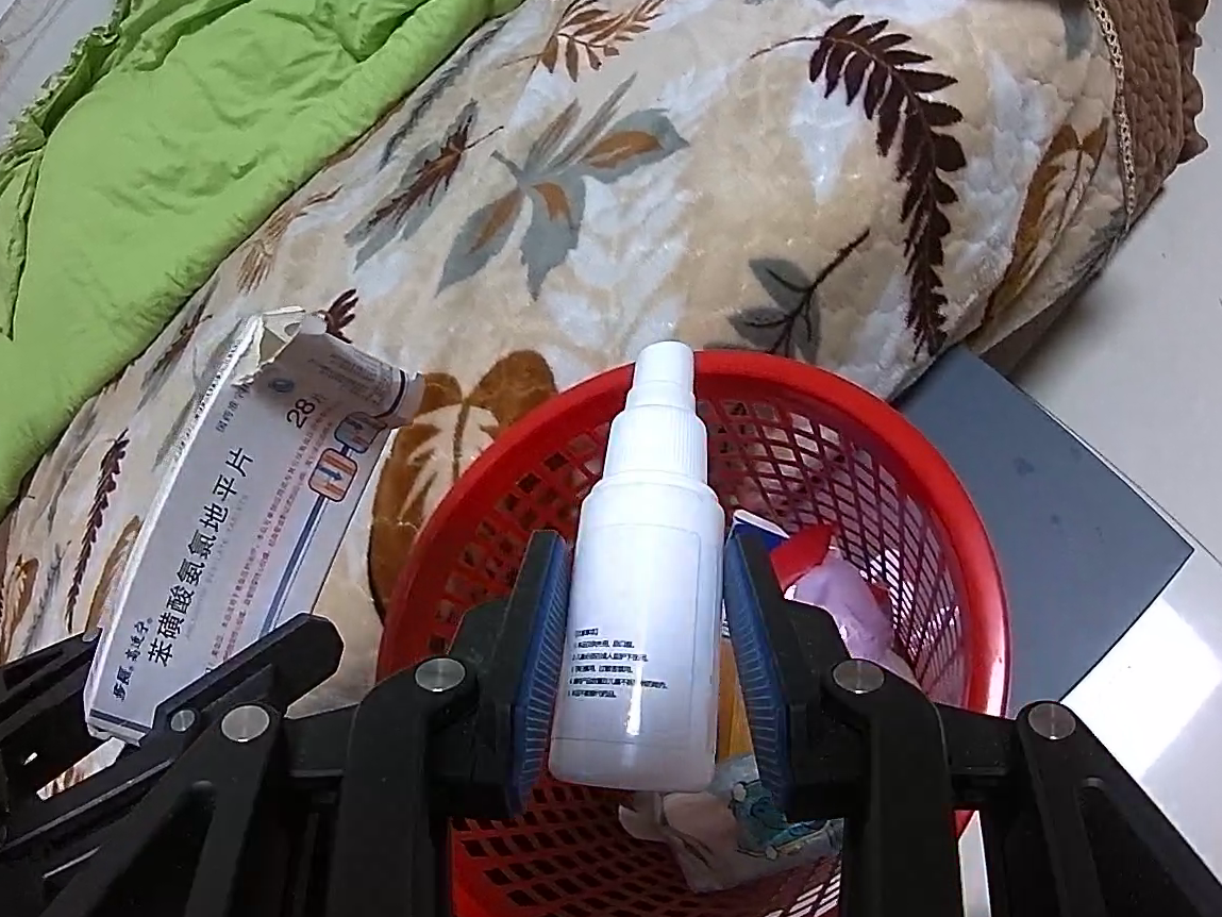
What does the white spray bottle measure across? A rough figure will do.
0.03 metres.
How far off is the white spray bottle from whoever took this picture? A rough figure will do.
0.11 metres.
